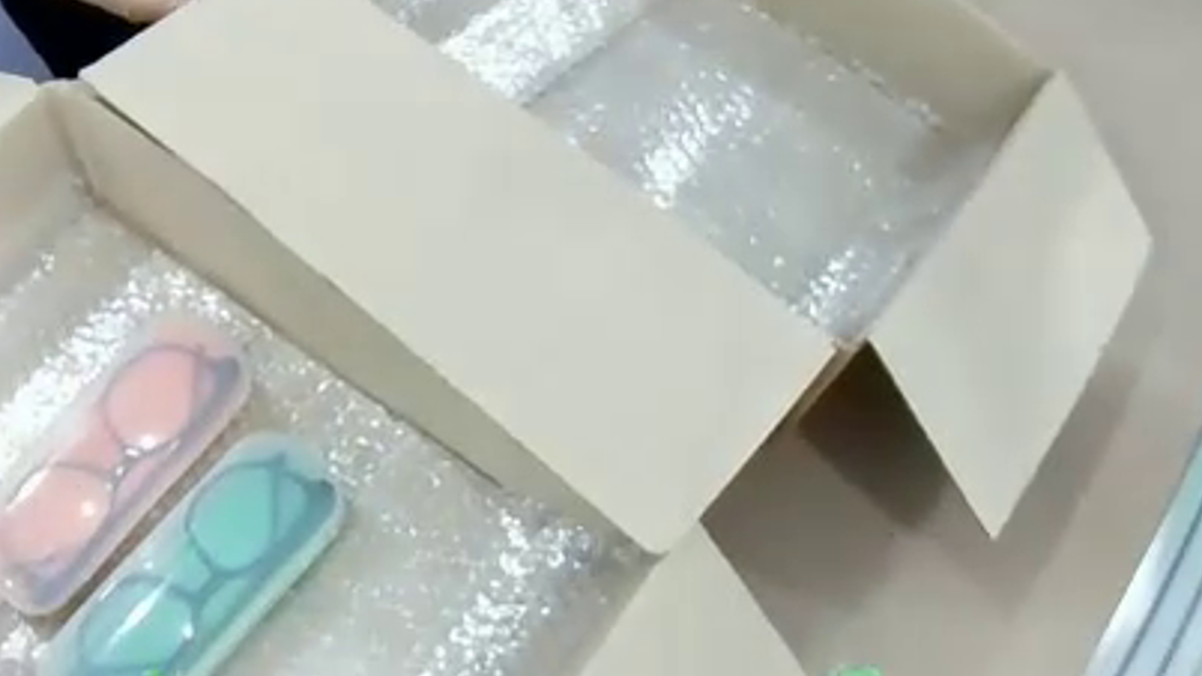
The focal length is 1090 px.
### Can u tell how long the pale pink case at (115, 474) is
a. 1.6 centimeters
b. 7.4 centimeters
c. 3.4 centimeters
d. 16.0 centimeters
d

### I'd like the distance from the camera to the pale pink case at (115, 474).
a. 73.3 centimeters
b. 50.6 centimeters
b

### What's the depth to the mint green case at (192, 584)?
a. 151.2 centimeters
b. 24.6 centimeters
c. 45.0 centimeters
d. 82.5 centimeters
c

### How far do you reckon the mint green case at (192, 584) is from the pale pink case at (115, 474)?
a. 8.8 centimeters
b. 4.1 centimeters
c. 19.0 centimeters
a

